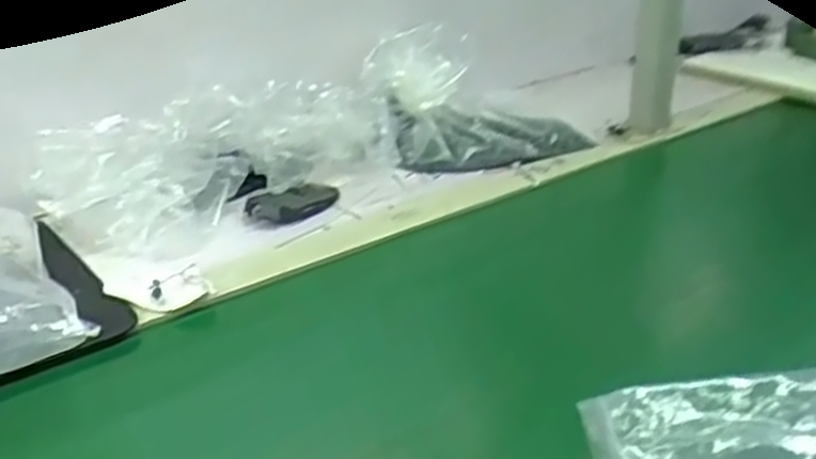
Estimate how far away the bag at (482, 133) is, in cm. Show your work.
Endpoints: (364, 61), (595, 144)
True span ≈ 30.7 cm
Span in pixels = sqrt((595 - 364)^2 + (144 - 61)^2) = 245 px
Focal length ≈ 850 px
Distance = focal length * true span / span in pixels = 850 * 30.7 / 245 = 106.5 cm
